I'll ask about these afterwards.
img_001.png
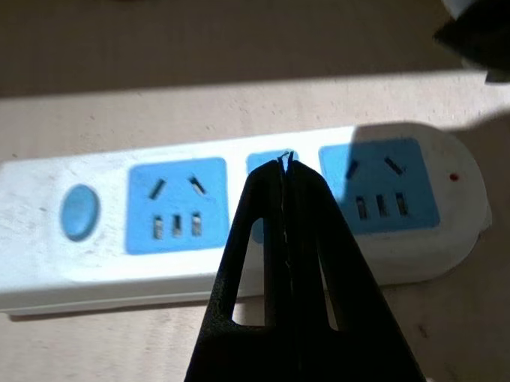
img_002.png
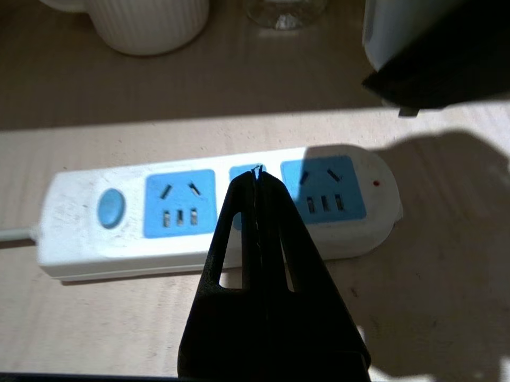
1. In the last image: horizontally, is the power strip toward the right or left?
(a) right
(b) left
b
